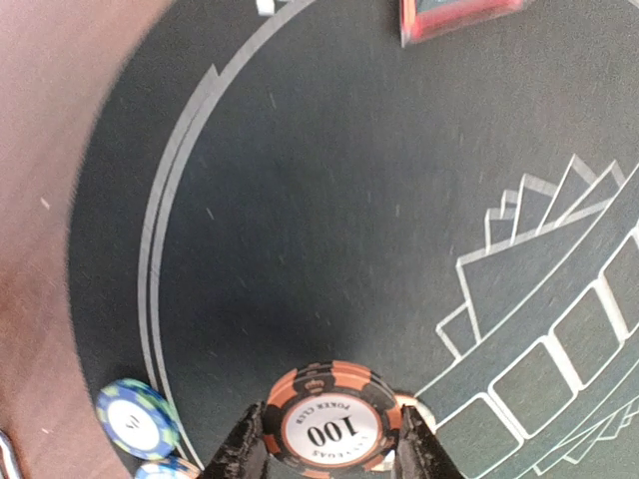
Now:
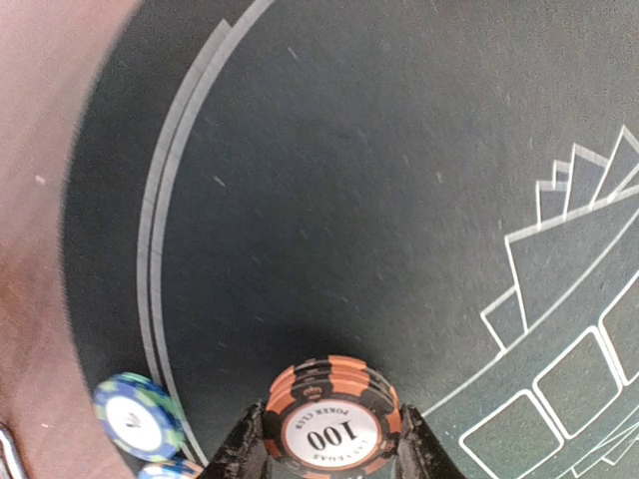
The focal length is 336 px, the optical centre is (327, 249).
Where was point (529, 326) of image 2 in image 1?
[482, 337]
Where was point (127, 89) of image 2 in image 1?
[126, 126]
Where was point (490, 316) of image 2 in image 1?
[445, 329]
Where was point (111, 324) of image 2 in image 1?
[113, 336]
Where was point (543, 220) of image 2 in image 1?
[492, 244]
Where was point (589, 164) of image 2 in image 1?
[537, 193]
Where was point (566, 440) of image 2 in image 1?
[526, 439]
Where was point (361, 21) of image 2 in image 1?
[333, 71]
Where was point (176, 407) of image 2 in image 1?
[171, 409]
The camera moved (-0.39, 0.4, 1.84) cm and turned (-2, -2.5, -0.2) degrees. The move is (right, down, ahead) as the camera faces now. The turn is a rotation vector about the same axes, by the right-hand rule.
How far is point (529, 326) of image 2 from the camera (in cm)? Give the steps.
Match in image 1: (482, 337)
Lens distortion: too large to triangulate
Estimated depth ~ 10.0 cm
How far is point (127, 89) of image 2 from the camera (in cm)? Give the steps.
Match in image 1: (126, 126)
Lens distortion: too large to triangulate
Estimated depth ~ 10.0 cm
